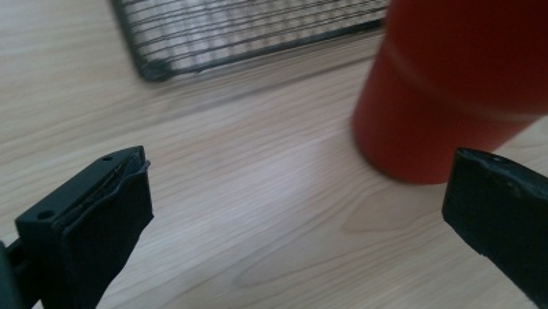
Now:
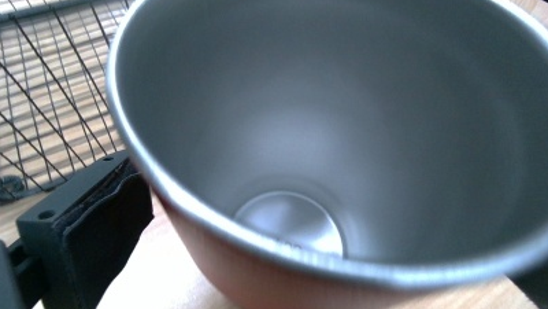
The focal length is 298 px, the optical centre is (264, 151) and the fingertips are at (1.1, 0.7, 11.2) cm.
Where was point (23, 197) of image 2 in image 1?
[171, 76]
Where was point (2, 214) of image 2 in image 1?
[155, 89]
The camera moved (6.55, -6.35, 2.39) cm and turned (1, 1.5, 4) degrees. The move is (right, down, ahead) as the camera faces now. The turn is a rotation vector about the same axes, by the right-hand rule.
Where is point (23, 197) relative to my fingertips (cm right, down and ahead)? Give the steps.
Match in image 1: (171, 76)
Lens distortion: small
Without the rotation = (171, 76) rotated by (-1, -1.5, -4) degrees = (158, 88)
Shift in x = 158 - 23 = 135 px
Pixels from centre = 158 - 264 = -106 px
Depth = (focal length * move right - pixels from centre * move ahead) / shift = (298 * 6.55 - (-106) * 2.39) / 135 = (1951.9 - (-253.34)) / 135 = 2205.24 / 135 = 16.3 cm
Right of the camera = (x - centre x) * depth / focal length = (23 - 264) * 16.3 / 298 = -13.2 cm
Down from the camera = (y - centre y) * depth / focal length = (197 - 151) * 16.3 / 298 = 2.5 cm
Offset = (right, down, depth) - fingertips = (-13.2, 2.5, 16.3) - (1.1, 0.7, 11.2) = (-14.3, 1.8, 5.1) cm
Would closing now pinch that exact spot? no
